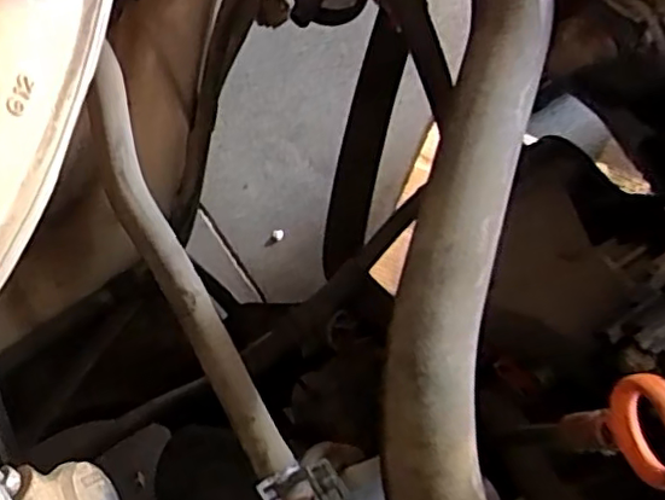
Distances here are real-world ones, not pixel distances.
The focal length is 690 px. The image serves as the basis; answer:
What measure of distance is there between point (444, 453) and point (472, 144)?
0.507 ft

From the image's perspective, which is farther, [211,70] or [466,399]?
[211,70]

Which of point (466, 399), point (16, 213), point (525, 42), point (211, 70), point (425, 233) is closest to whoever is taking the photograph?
point (16, 213)

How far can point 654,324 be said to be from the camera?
407 millimetres

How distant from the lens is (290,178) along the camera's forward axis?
3.643ft

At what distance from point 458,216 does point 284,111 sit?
0.825m

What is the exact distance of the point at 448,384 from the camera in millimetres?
316

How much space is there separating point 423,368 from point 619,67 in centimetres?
29.1

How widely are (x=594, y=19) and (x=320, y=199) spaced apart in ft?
2.134

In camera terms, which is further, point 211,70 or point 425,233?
point 211,70

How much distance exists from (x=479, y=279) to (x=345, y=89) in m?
0.850

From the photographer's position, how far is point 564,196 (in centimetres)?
63.4

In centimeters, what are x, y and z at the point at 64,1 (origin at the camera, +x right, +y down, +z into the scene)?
(-10.1, -9.3, 24.8)

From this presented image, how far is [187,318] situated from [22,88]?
183 mm

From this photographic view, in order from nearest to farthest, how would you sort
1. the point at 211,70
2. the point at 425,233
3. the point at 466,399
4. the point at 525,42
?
1. the point at 466,399
2. the point at 425,233
3. the point at 525,42
4. the point at 211,70

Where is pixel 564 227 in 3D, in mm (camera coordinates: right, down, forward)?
(176, -17, 594)

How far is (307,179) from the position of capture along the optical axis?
1.109 metres

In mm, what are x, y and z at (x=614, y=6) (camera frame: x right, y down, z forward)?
(166, -148, 472)

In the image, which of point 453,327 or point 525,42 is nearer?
point 453,327

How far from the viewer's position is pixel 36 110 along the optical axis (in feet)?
0.766

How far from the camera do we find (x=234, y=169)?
1093 millimetres

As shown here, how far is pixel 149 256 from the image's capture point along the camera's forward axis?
378mm

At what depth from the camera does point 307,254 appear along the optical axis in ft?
3.443
